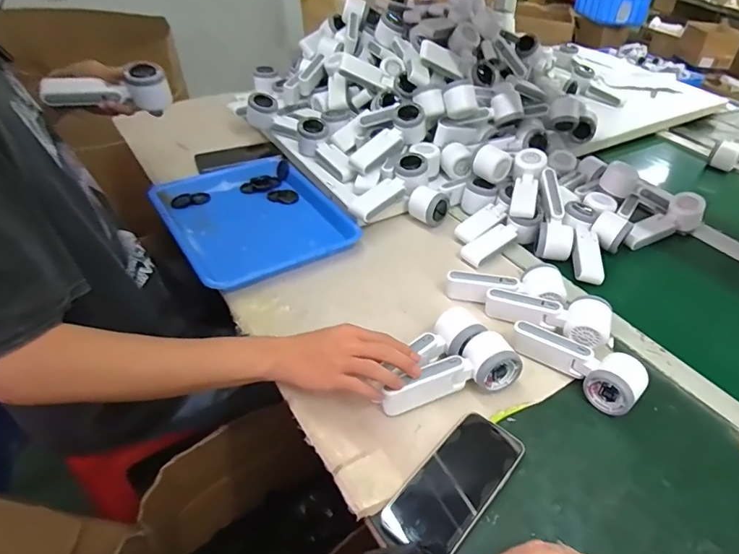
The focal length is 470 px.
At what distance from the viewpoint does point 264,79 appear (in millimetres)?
1231

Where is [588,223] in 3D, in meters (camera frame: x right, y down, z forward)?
(0.370, -0.090, 0.751)

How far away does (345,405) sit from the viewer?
551mm

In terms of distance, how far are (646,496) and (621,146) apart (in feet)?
3.219

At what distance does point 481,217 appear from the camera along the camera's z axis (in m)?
0.789

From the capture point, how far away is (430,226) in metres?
0.818

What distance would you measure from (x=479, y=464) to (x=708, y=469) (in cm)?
24.6

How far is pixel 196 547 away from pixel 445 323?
2.501 feet

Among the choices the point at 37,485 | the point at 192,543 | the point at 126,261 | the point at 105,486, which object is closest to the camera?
the point at 126,261

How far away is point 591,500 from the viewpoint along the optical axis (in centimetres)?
43.5

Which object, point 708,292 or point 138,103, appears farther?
point 708,292

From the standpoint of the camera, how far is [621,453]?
18.30 inches

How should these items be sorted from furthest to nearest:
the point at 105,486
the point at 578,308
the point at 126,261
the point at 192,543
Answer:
the point at 192,543 → the point at 105,486 → the point at 126,261 → the point at 578,308

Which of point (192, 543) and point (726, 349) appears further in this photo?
point (726, 349)

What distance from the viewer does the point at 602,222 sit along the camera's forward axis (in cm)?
73.8

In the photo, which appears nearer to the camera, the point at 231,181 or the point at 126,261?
the point at 126,261

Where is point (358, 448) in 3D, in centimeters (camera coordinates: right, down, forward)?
(-0.9, 18.8, 50.3)

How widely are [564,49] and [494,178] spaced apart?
0.928 metres

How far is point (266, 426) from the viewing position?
928mm

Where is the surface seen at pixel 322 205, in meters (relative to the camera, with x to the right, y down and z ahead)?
(-0.077, -0.124, 0.863)

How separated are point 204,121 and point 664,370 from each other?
1.111 meters

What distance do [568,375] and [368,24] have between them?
3.172 feet

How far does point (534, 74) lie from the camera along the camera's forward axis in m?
1.121
